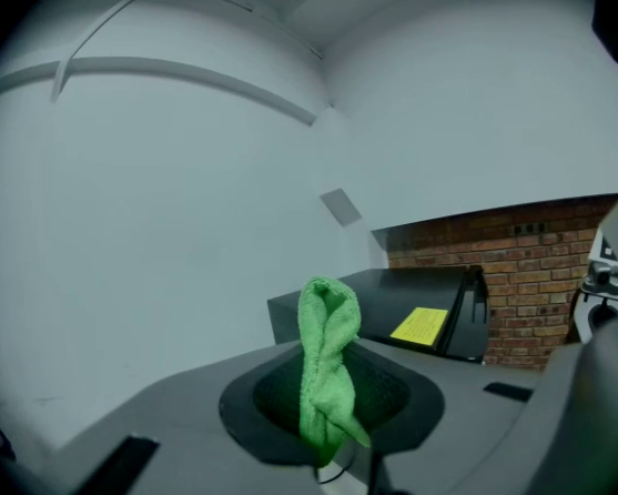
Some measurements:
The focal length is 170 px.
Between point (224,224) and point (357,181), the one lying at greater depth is point (357,181).
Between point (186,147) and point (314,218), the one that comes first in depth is point (186,147).
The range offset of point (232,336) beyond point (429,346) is 39 cm.
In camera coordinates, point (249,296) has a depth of 57 cm.
